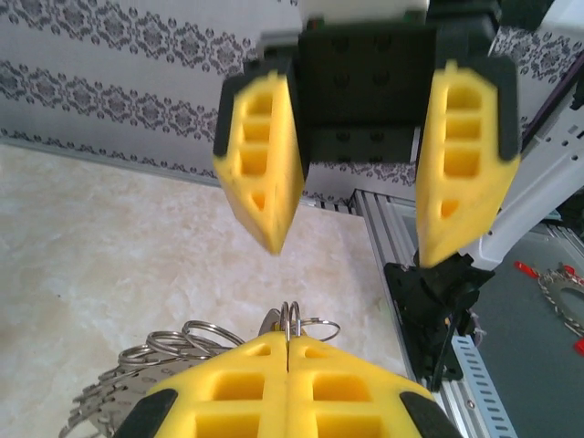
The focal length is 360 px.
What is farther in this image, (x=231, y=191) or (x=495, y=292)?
(x=495, y=292)

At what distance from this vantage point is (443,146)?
4.46 inches

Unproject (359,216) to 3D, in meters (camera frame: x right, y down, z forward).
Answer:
(0.146, -0.010, 0.707)

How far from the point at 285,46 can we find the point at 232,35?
0.490m

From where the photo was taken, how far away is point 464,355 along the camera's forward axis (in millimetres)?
514

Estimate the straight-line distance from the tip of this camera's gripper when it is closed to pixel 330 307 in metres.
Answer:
0.439

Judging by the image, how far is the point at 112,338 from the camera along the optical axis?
0.403 m

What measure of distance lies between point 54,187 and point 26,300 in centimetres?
21.3

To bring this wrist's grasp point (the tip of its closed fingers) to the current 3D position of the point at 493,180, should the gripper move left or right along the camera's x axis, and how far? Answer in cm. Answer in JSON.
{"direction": "right", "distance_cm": 6.2}

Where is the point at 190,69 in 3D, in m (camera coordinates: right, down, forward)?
(-0.164, -0.261, 0.612)

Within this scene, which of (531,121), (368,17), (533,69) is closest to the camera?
(368,17)

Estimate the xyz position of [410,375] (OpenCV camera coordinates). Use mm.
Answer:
(163, 202, 468)

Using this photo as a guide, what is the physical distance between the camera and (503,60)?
118mm

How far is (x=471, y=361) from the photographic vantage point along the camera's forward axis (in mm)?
509

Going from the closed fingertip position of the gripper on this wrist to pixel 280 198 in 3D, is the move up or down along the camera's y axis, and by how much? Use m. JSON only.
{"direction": "up", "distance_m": 0.043}

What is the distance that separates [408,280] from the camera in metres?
0.581

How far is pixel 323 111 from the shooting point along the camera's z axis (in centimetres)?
16.8

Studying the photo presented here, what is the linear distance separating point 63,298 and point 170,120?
1.240ft

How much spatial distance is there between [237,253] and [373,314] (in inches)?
8.80

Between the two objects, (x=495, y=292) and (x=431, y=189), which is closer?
(x=431, y=189)

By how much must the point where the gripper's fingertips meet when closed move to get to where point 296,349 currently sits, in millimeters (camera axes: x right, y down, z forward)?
(2, -5, -12)

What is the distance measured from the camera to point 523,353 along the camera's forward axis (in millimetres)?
547

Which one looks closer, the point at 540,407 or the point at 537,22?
the point at 537,22

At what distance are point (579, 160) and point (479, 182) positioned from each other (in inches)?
12.71

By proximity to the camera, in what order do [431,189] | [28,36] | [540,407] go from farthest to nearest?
[28,36] → [540,407] → [431,189]

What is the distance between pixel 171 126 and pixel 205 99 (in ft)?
0.289

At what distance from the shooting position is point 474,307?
23.44 inches
